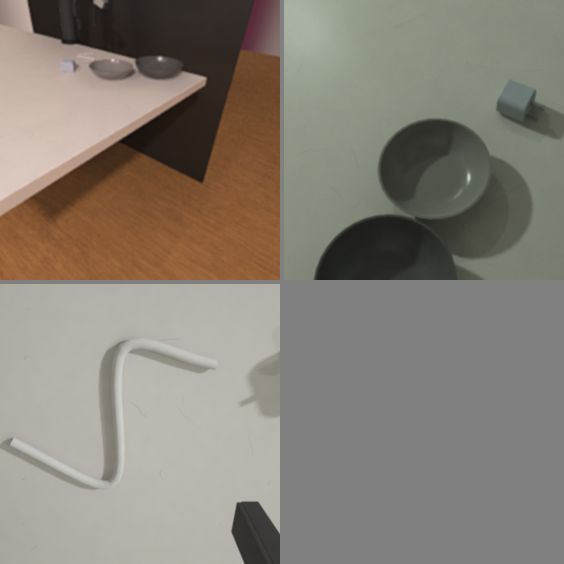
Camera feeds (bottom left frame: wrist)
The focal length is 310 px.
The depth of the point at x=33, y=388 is 0.190 m.
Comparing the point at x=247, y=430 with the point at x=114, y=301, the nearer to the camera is the point at x=114, y=301.
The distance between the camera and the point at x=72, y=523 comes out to 0.234 m.
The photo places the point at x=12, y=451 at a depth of 0.206 m.
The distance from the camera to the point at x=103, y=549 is 0.247 m.
